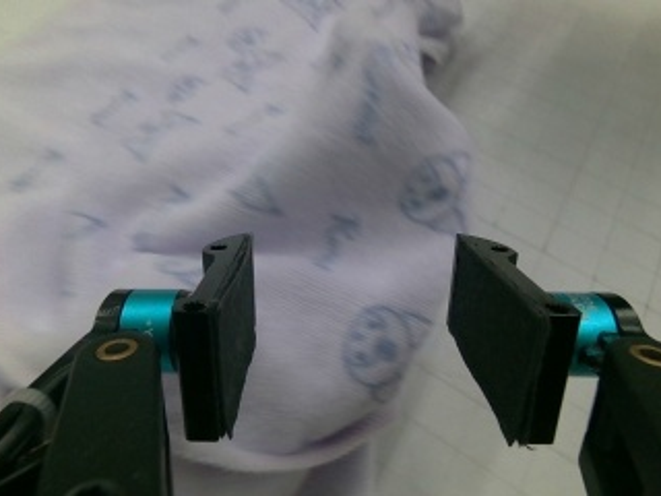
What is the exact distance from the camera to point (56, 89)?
0.740 feet

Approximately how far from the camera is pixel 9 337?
0.523 feet

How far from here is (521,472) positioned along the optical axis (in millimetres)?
162

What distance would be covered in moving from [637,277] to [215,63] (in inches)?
9.24

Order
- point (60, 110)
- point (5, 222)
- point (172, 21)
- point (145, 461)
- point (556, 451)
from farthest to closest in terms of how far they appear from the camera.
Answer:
point (172, 21) → point (60, 110) → point (5, 222) → point (556, 451) → point (145, 461)

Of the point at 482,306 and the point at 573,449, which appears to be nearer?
the point at 482,306

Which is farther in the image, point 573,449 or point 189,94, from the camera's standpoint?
point 189,94

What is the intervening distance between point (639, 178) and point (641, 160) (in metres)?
0.014

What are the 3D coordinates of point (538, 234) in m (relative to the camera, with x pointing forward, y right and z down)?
(0.211, 0.096, -0.006)

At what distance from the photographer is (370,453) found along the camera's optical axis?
0.159 meters

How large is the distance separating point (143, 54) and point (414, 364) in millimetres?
215

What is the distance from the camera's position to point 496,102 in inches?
9.87

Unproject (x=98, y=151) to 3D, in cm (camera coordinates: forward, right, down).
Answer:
(20.9, -11.1, -4.6)

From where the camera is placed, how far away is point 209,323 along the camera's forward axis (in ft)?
0.236

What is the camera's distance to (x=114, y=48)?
24.3cm

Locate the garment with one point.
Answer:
(306, 257)

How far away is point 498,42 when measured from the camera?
276 mm

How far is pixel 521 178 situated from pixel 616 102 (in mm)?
90
